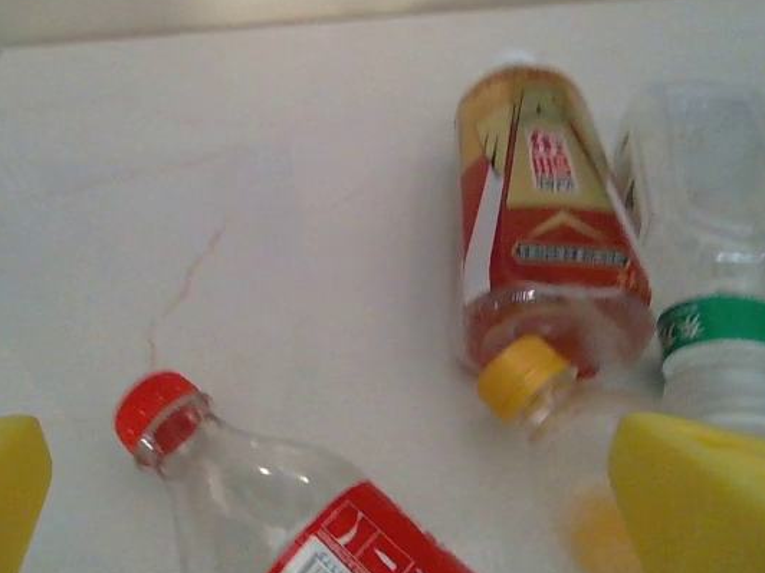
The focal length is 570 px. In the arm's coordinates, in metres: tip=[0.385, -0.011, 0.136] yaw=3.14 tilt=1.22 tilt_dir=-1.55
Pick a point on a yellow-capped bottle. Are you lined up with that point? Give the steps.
Yellow-capped bottle: at (527, 379)
Going straight down, the gripper lands at: (344, 551)
Gap right in the picture ≈ 0.060 m
Gap up in the picture ≈ 0.053 m
Picture right, in the arm's axes = (cos(yaw), sin(yaw)) = (cos(3.14), sin(3.14)) = (-1.000, 0.002)
Picture up, in the arm's axes = (-sin(yaw), cos(yaw)) = (-0.002, -1.000)
Move = gap right * picture right + gap up * picture up = 0.060 * (-1.000, 0.002) + 0.053 * (-0.002, -1.000) = (-0.060, -0.053) m
Goal = tip + move = (0.385, -0.011) + (-0.060, -0.053) = (0.325, -0.064) m
Distance to move = sqrt((-0.060)^2 + (-0.053)^2) = 0.080 m
Lined up (within 0.02 m)? 0.080 >= 0.02, so no
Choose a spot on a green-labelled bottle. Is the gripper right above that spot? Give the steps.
Green-labelled bottle: at (713, 263)
Going straight down, the gripper lands at: (344, 551)
Gap right in the picture ≈ 0.137 m
Gap up in the picture ≈ 0.094 m
Picture right, in the arm's axes = (cos(yaw), sin(yaw)) = (cos(3.14), sin(3.14)) = (-1.000, 0.002)
Picture up, in the arm's axes = (-sin(yaw), cos(yaw)) = (-0.002, -1.000)
Move = gap right * picture right + gap up * picture up = 0.137 * (-1.000, 0.002) + 0.094 * (-0.002, -1.000) = (-0.137, -0.094) m
Goal = tip + move = (0.385, -0.011) + (-0.137, -0.094) = (0.248, -0.105) m
Distance to move = sqrt((-0.137)^2 + (-0.094)^2) = 0.166 m
Lined up (within 0.02 m)? 0.166 >= 0.02, so no
